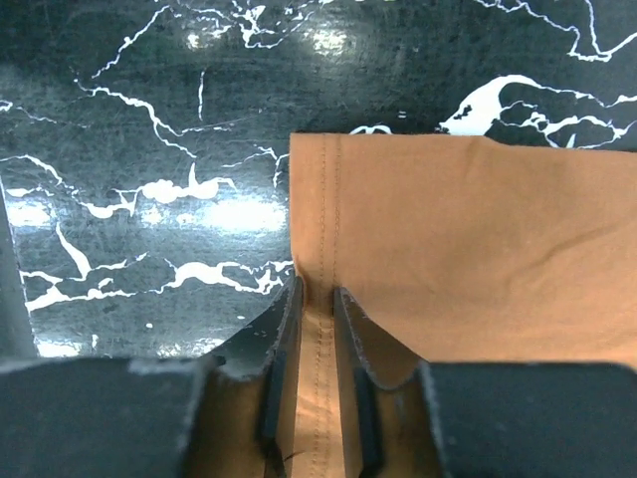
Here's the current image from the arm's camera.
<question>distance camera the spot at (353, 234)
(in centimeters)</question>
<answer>14.3 cm</answer>
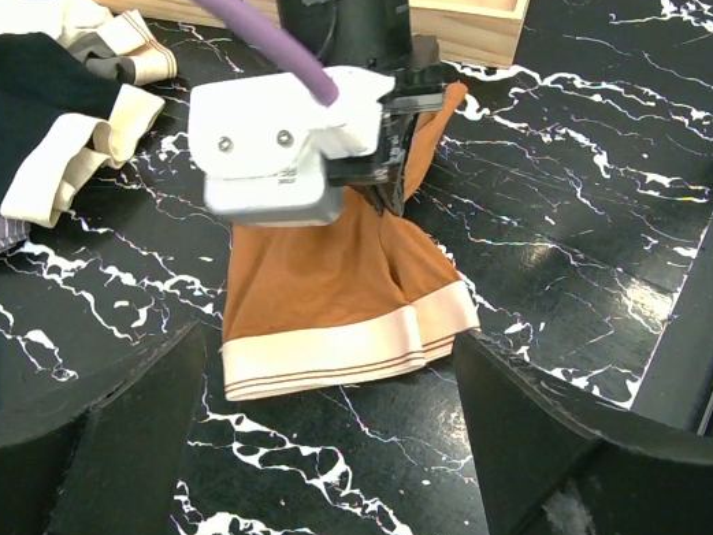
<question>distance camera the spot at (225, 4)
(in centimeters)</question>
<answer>12.3 cm</answer>
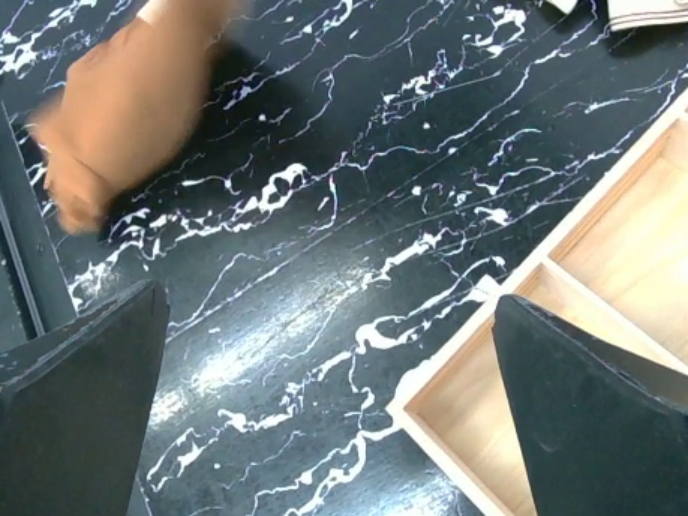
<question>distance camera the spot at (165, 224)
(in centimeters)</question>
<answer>43.8 cm</answer>
